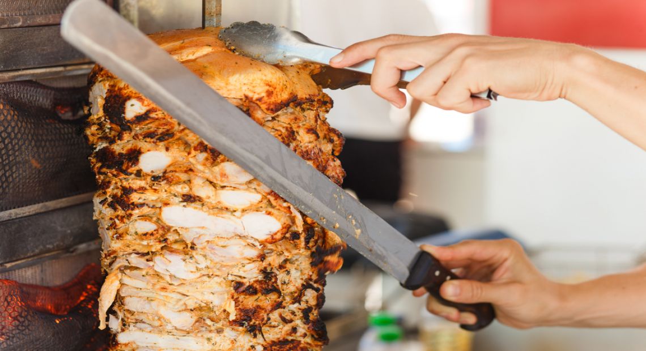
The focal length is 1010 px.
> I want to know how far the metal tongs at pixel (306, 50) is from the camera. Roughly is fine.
84 centimetres.
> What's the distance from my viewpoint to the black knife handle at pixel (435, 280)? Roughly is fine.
102 centimetres.
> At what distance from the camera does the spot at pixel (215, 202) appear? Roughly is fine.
83 centimetres.
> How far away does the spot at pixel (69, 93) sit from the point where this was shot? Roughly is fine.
93 centimetres.
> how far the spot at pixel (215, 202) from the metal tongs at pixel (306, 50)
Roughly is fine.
15 centimetres.
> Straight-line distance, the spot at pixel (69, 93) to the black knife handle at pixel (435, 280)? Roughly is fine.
40 centimetres.
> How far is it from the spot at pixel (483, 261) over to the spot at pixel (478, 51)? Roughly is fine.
40 centimetres.
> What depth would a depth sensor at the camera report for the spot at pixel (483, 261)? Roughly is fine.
117 centimetres.
